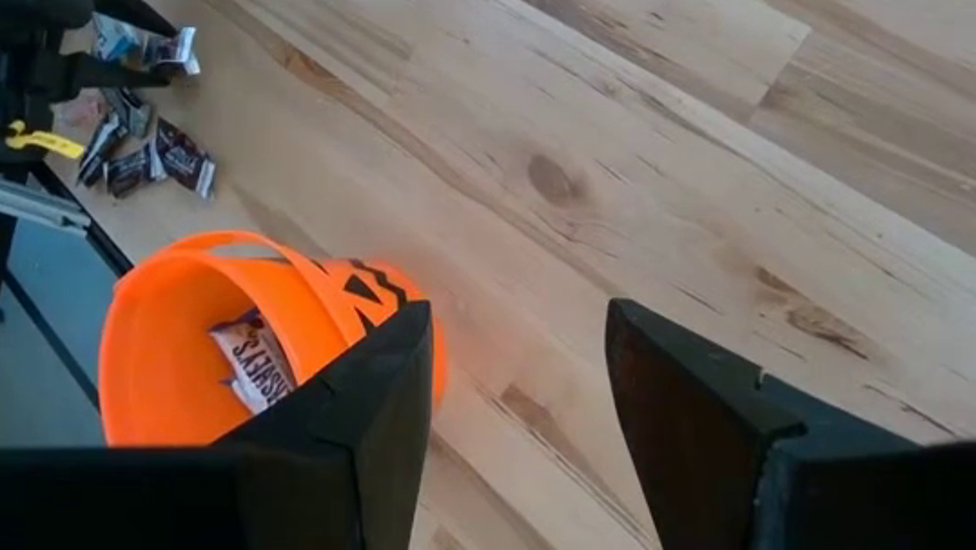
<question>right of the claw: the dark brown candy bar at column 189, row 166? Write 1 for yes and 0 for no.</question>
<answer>0</answer>
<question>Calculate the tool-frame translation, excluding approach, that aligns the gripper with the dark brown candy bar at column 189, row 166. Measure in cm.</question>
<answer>Left 21.0 cm / down 5.1 cm.</answer>
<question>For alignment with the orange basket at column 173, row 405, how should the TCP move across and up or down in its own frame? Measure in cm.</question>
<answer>Left 16.7 cm / down 14.1 cm.</answer>
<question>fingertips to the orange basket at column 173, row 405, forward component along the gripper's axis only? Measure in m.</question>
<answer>0.157 m.</answer>
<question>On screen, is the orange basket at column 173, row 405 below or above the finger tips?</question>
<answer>Below.</answer>
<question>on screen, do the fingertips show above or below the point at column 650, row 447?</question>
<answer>Above.</answer>
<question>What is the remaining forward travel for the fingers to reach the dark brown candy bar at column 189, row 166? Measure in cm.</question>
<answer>30.5 cm.</answer>
